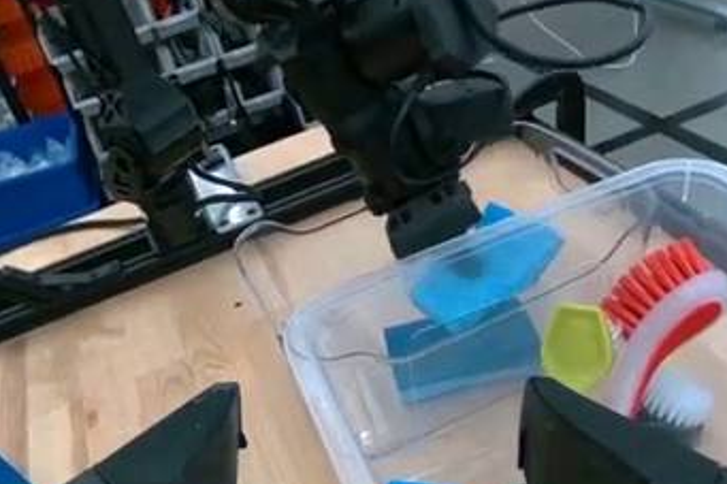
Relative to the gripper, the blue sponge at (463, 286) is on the right.
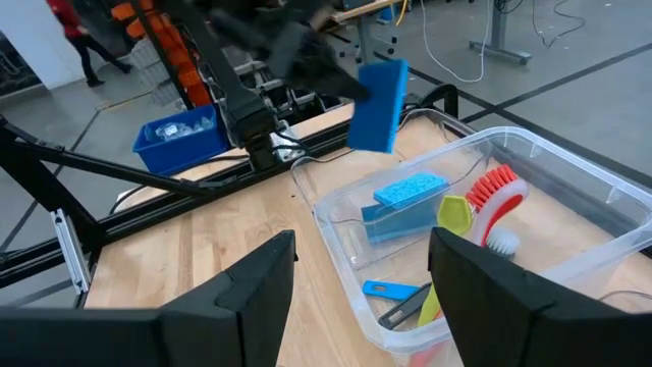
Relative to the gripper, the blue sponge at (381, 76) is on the right.
